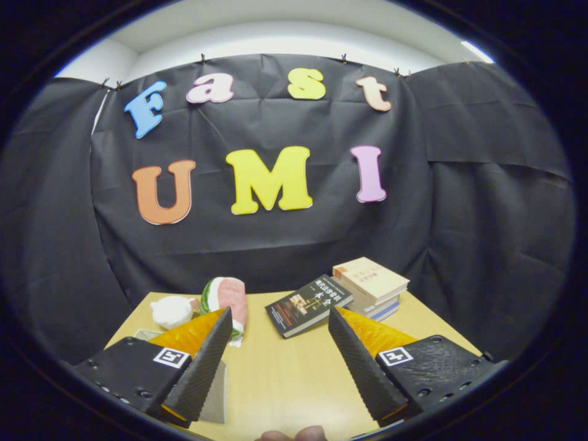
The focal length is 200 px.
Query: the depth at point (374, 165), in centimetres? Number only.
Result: 87.1
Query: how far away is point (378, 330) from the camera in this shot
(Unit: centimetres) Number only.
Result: 9.7
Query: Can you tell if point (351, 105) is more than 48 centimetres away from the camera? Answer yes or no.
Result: Yes
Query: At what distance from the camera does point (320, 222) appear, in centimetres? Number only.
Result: 87.4
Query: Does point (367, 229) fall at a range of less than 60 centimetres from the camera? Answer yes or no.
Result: No
